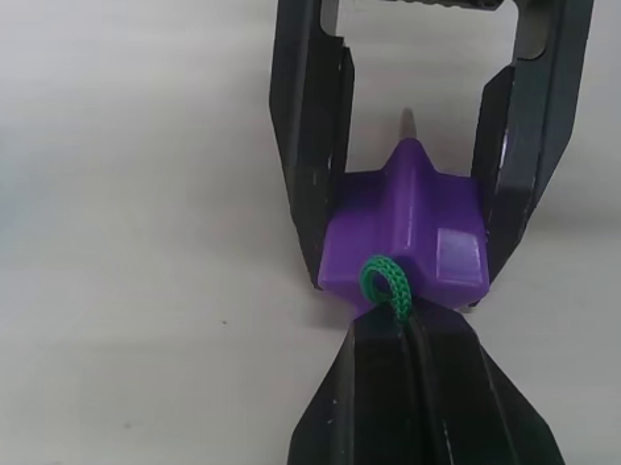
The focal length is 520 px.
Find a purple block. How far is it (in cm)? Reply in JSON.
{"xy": [409, 212], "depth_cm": 9.5}
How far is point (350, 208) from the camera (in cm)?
10.5
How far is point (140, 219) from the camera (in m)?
0.13
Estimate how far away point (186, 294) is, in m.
0.12
